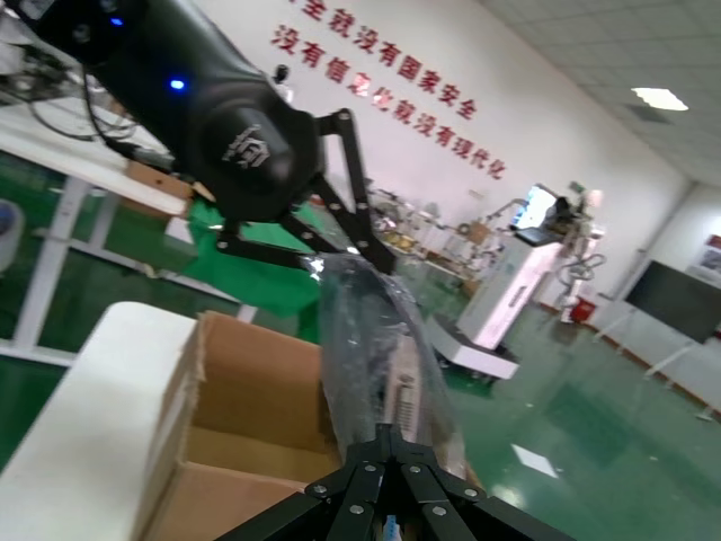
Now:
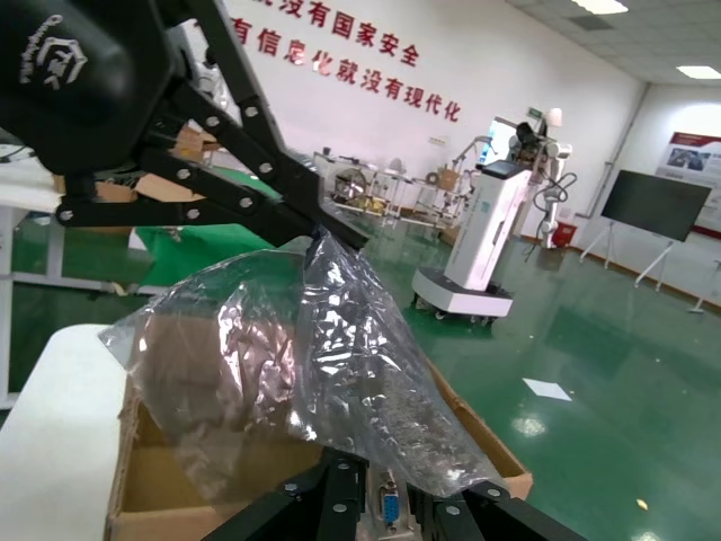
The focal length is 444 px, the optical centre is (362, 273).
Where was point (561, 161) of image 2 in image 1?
[592, 241]
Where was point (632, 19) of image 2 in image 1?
[690, 119]
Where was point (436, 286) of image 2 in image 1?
[446, 335]
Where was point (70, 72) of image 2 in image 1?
[256, 160]
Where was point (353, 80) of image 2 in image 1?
[407, 120]
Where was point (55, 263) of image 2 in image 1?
[99, 234]
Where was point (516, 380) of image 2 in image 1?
[505, 444]
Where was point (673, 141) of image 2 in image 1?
[709, 243]
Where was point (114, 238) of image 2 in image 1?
[155, 222]
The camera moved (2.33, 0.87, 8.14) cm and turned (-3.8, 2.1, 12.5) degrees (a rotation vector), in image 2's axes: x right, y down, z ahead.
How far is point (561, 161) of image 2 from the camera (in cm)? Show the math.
Match in image 1: (592, 241)
Lens distortion: small
Corrected for the turn = (592, 241) rotated by (3.8, -2.1, -12.5) degrees = (559, 165)
Shift in y = 165 - 161 = 4 px, too small to triangulate
Depth ≈ 295.1 cm
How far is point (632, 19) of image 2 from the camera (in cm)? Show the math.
Match in image 1: (690, 119)
Lens distortion: small
Corrected for the turn = (690, 119) rotated by (3.8, -2.1, -12.5) degrees = (631, 23)
Shift in y = 23 - 19 = 4 px, too small to triangulate
Depth ≈ 536.3 cm
